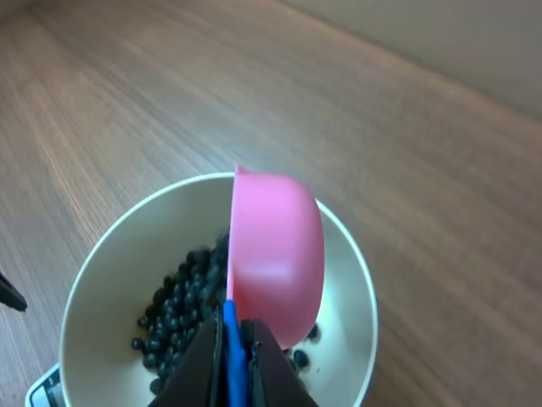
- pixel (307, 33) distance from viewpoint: 0.459 m
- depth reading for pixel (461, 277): 0.278 m
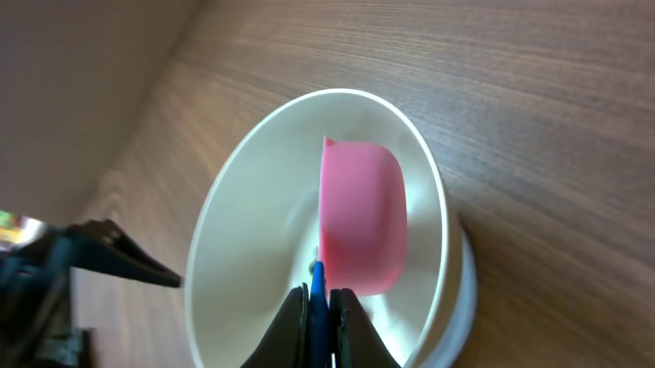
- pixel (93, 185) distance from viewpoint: 0.823 m
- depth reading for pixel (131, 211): 0.607 m
